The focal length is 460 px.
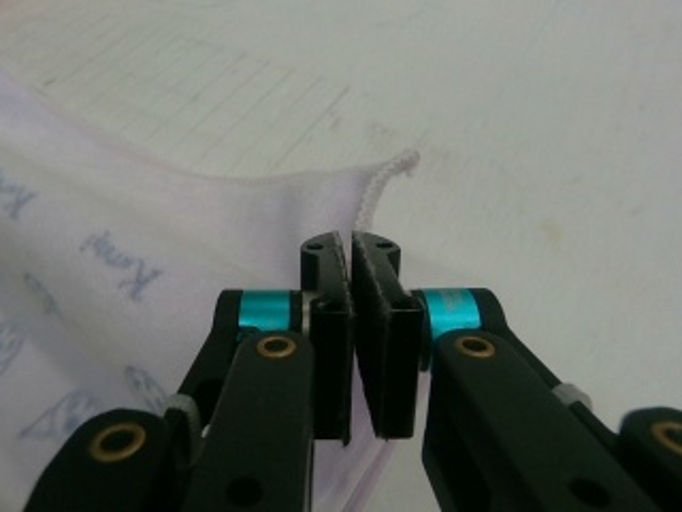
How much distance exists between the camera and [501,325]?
82 mm

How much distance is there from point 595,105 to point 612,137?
24mm

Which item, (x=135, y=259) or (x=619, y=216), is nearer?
(x=135, y=259)

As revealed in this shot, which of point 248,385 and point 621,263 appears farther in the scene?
point 621,263

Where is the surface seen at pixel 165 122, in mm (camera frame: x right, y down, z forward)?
(-100, -76, 255)

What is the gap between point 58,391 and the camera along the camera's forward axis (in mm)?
164

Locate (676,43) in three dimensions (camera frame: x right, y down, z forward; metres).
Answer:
(0.180, -0.115, 0.267)

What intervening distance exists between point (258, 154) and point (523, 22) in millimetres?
183

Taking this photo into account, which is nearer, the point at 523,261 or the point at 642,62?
the point at 523,261

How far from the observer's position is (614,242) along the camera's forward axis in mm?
195

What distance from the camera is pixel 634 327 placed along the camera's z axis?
0.174 metres

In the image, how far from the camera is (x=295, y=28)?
30.3 centimetres

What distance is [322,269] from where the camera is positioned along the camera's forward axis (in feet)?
0.310

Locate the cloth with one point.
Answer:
(199, 233)

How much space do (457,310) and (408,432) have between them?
0.076ft

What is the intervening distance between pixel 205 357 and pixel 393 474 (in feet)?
0.302

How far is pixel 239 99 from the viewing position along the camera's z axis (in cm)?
26.3

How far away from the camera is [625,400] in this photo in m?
0.160
